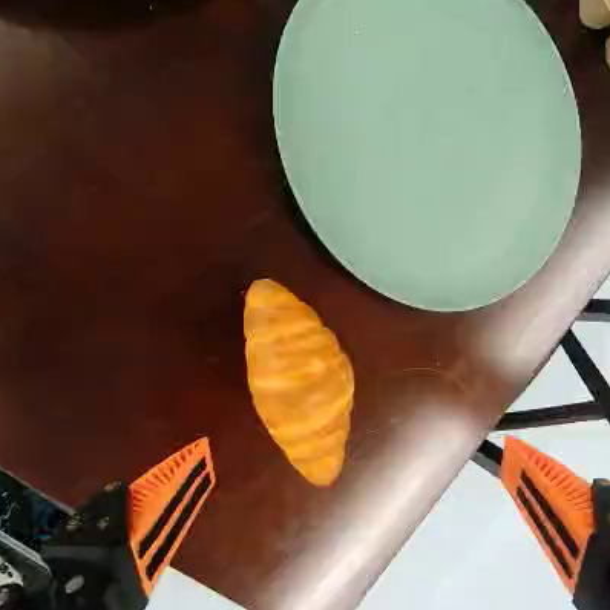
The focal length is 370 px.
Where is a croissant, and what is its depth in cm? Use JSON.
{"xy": [299, 371], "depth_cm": 22.0}
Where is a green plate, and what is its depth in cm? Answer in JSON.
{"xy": [428, 126], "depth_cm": 27.2}
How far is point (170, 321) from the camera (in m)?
0.233
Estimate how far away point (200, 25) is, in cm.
22.1
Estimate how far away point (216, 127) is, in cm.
23.0
